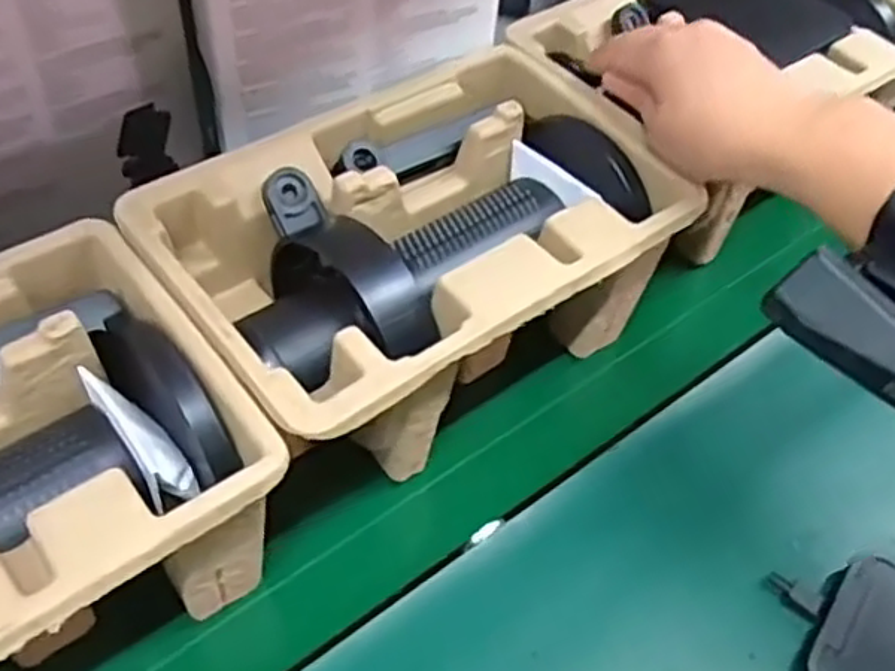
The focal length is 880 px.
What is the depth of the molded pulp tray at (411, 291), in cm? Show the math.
Opposite edges: (231, 370), (609, 112)
Physical span ≈ 21.8 cm
Span in the image = √((609 − 231)² + (370 − 112)²) = 458 px
Depth = focal length × physical span ÷ span in the image = 880 × 21.8 ÷ 458 = 41.9 cm
